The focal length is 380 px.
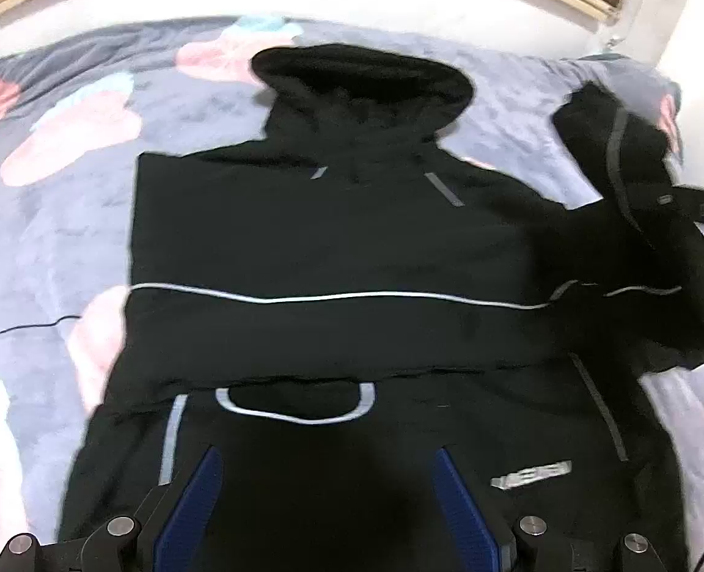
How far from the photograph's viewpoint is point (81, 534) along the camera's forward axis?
5.93 inches

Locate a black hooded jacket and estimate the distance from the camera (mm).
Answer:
[338, 249], 319 mm

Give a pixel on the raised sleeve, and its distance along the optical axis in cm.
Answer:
[620, 140], 20.3 cm

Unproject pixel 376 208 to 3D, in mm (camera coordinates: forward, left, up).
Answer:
(352, -23, 74)

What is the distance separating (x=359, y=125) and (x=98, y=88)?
1.480ft

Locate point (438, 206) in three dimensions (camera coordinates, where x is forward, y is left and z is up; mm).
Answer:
(369, -86, 81)

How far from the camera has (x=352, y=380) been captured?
0.256 metres

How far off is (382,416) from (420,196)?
0.738ft

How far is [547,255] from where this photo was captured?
1.157ft

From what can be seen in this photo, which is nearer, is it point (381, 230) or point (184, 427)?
point (184, 427)

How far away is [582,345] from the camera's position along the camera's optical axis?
30.2cm

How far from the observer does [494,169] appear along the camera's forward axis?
0.454m

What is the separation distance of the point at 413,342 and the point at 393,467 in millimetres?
95

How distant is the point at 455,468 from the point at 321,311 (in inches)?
7.87

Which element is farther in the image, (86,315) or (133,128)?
(133,128)

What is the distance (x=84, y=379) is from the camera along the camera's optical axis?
0.235 m

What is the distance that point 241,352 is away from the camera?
25.1cm

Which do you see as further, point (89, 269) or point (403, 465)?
point (89, 269)

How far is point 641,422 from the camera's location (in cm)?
26.2
